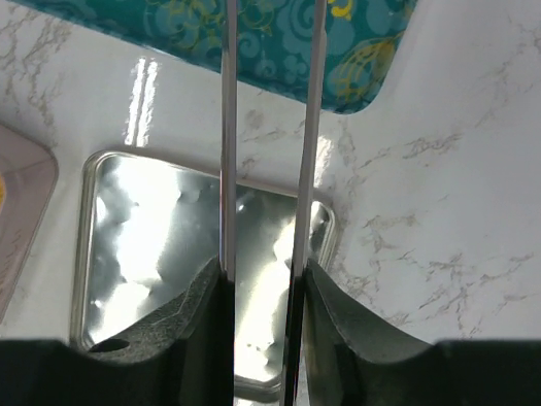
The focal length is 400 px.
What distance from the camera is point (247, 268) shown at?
1.020 feet

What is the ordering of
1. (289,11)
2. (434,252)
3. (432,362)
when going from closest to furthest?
(432,362)
(289,11)
(434,252)

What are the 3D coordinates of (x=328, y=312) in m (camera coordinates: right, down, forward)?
(0.013, 0.025, 0.093)

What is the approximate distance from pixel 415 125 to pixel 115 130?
0.683 feet

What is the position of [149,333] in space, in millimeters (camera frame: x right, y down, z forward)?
(-24, 26, 81)

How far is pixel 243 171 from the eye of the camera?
0.289 meters

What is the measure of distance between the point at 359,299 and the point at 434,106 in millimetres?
153

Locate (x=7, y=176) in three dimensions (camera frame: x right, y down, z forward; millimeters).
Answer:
(-158, -16, 239)

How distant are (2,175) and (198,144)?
0.396 feet

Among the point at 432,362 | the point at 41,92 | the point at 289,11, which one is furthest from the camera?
the point at 41,92

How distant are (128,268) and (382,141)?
213mm

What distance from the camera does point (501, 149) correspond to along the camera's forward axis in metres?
0.280

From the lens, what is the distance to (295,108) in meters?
0.275

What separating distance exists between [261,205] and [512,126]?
0.182m

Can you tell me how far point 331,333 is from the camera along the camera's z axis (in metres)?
0.081

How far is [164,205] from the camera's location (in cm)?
29.7

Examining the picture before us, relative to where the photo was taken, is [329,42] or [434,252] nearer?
[329,42]

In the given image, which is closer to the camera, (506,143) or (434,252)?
(506,143)

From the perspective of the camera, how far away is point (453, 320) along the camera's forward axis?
32.0cm

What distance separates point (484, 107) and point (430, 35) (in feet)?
0.201

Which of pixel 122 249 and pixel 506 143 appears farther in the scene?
pixel 122 249

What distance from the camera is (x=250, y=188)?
0.957 ft

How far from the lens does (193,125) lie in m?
0.280
